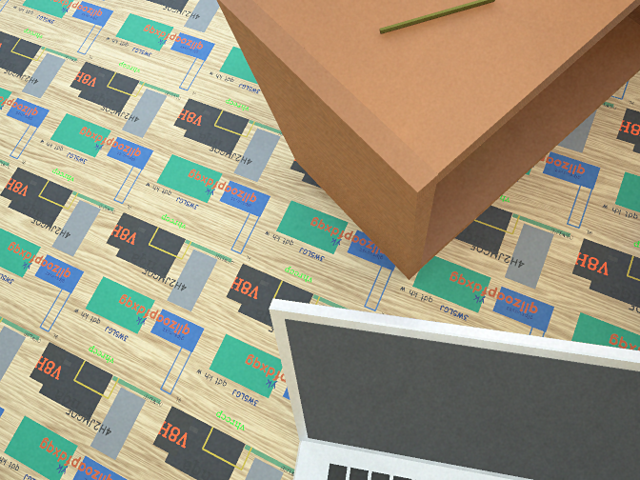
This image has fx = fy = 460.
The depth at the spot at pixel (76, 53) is 60.6 centimetres.
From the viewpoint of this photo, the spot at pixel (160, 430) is 45.7 centimetres away.
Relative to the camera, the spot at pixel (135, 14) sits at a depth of 60.9 centimetres.
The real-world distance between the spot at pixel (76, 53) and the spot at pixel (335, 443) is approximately 56.1 centimetres.
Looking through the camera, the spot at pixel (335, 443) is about 40.9 centimetres away.
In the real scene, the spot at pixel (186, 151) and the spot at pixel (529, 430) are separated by 44.1 centimetres, point to point.
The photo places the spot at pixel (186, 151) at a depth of 54.0 centimetres.
